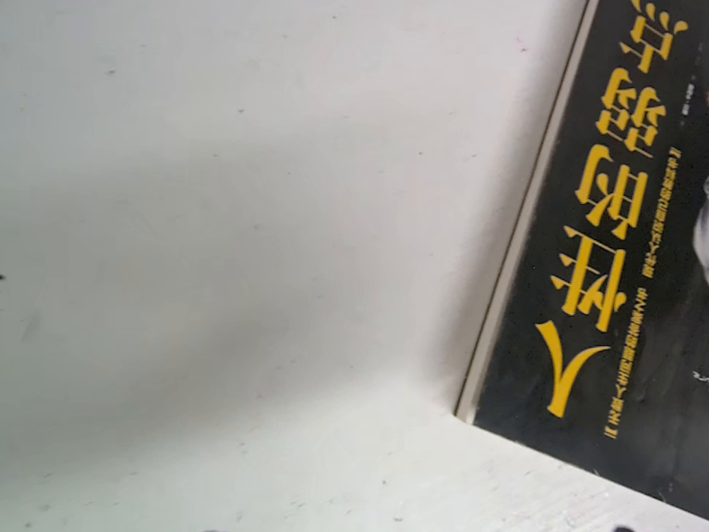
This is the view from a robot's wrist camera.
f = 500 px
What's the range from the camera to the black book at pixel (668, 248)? 7.8 in.
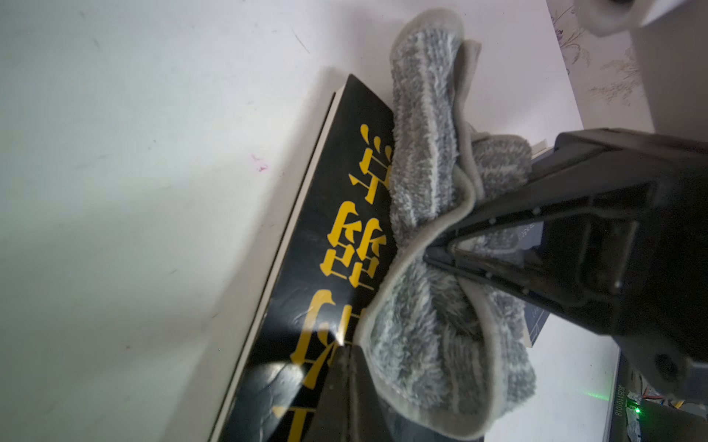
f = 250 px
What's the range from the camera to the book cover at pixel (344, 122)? 4.4 in.
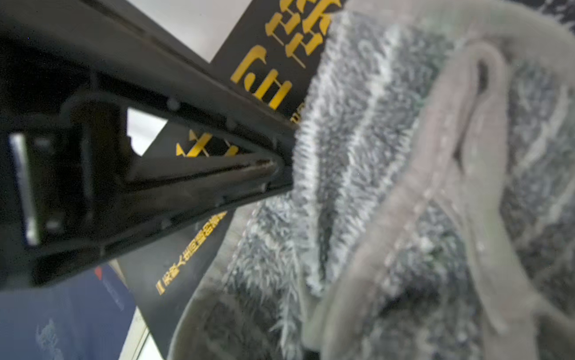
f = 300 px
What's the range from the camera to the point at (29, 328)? 9.2 in.
